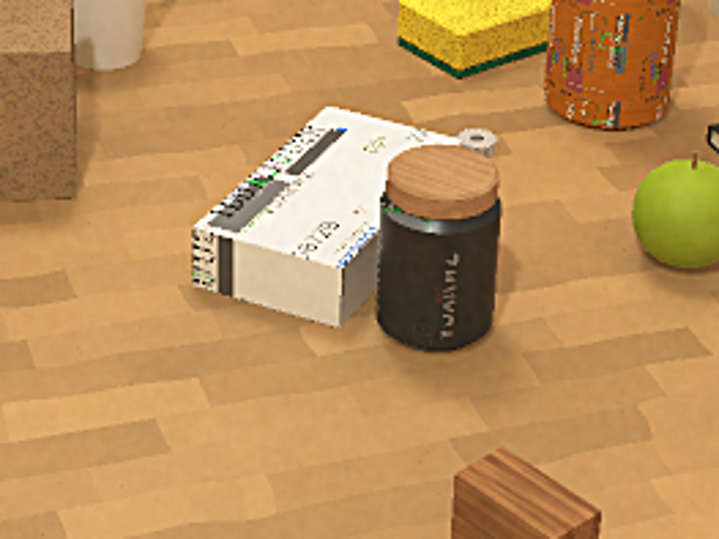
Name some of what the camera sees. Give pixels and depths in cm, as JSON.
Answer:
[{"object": "block", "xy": [526, 529], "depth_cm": 91.9}, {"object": "jar", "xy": [438, 247], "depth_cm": 106.2}]

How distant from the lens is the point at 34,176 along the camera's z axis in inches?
47.93

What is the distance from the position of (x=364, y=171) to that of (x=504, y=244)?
0.301ft

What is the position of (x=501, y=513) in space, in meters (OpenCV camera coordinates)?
(0.064, 0.108, 0.928)

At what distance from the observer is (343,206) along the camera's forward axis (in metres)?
1.153

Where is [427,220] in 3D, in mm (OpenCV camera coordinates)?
(35, -25, 1060)

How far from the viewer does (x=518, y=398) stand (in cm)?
106.9

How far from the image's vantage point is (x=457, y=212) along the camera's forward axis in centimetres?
105.5

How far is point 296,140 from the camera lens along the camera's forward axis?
3.993ft

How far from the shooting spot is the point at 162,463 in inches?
39.99

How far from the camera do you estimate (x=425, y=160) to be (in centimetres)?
108.2

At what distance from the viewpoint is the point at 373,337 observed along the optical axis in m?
1.113
